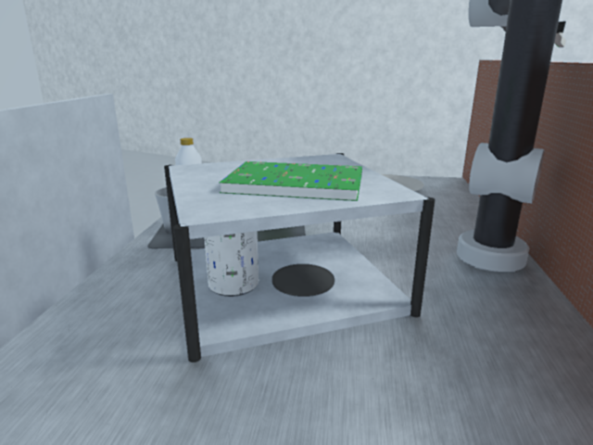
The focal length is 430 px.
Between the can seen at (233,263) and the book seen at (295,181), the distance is 14.2cm.
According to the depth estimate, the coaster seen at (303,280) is 64.0cm from the camera.
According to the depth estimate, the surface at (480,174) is 67.9cm from the camera.
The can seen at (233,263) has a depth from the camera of 58.2cm.
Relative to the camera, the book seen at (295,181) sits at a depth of 55.0cm.
